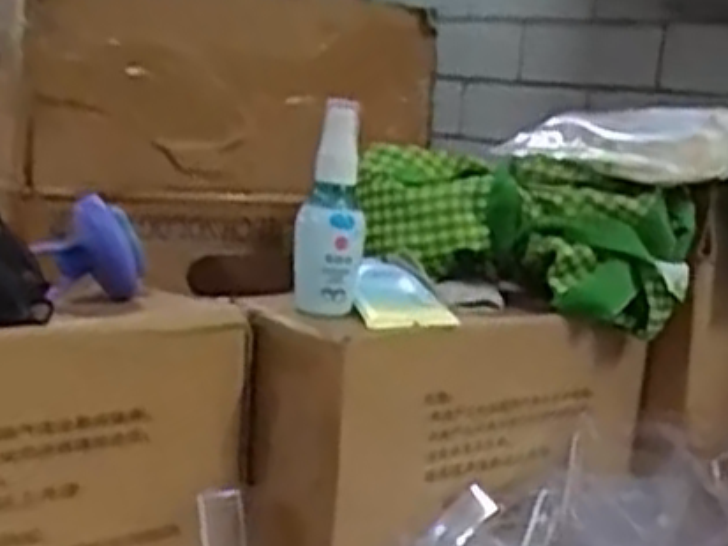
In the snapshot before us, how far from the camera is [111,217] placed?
70.2cm

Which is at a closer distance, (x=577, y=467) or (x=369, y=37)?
(x=577, y=467)

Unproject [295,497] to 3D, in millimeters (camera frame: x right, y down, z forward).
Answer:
(-38, 124, 687)

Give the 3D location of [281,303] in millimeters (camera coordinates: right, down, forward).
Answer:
(-50, 19, 755)

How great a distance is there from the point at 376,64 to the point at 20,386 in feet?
1.647

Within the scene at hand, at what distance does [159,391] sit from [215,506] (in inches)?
2.80

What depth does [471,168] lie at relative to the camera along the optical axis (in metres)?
0.829

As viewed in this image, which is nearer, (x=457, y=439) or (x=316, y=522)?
(x=316, y=522)

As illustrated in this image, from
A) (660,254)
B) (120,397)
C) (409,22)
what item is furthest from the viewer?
(409,22)

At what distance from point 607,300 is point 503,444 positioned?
0.379 ft

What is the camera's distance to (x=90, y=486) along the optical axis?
2.142 ft

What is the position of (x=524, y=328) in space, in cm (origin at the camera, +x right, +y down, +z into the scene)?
(9.9, 3.4, 77.0)

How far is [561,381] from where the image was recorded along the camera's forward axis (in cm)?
79.1

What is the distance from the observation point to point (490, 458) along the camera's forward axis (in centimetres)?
75.4

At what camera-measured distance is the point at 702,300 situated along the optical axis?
840 mm

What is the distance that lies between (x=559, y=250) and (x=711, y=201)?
0.116 m

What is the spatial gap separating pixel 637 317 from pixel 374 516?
230 mm

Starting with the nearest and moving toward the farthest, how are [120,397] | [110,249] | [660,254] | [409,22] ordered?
[120,397], [110,249], [660,254], [409,22]

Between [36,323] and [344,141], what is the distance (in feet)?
0.663

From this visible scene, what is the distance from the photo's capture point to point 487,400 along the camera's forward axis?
74.5 cm

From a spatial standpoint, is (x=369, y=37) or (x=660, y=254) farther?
(x=369, y=37)

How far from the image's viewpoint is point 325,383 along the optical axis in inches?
26.71

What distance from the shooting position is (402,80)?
1017 mm
